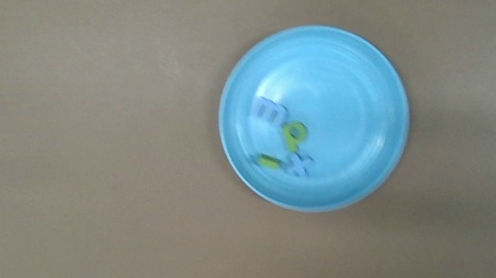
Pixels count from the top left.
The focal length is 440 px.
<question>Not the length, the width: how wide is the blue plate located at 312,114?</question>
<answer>The width of the blue plate located at 312,114 is 0.200 meters.</answer>
